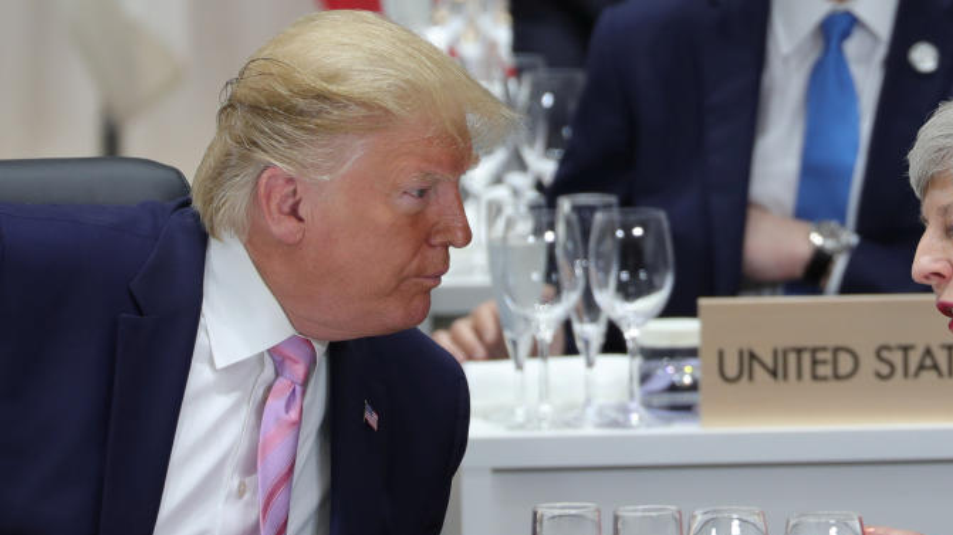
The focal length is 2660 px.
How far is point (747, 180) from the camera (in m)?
3.205
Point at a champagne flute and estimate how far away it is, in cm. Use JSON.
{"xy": [585, 304], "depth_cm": 268.9}
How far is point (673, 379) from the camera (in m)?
2.791
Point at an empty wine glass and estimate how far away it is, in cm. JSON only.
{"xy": [504, 310], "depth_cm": 267.6}
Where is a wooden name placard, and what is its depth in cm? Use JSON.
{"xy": [840, 362], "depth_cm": 259.6}
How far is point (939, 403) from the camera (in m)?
2.591
